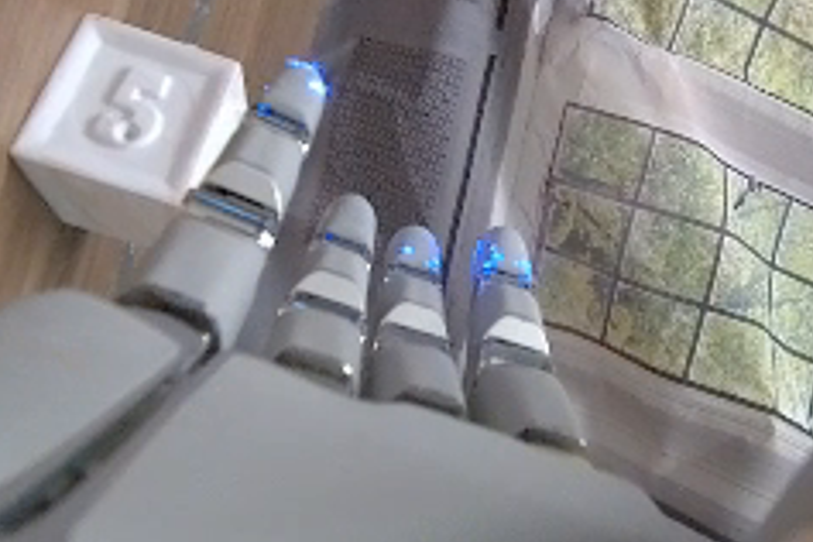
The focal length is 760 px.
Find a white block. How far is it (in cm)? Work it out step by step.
Location: (135, 114)
Edge pixels: (75, 226), (175, 42)
Size in the image = sqrt((175 - 75)**2 + (226 - 42)**2) = 209 px
Actual size ~ 7.1 cm
Distance from the camera = focal length * actual size / size in the image = 760 * 7.1 / 209 = 25.8 cm
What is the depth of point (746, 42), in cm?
60.5
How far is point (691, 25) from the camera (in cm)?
59.3
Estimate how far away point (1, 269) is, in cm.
25.3
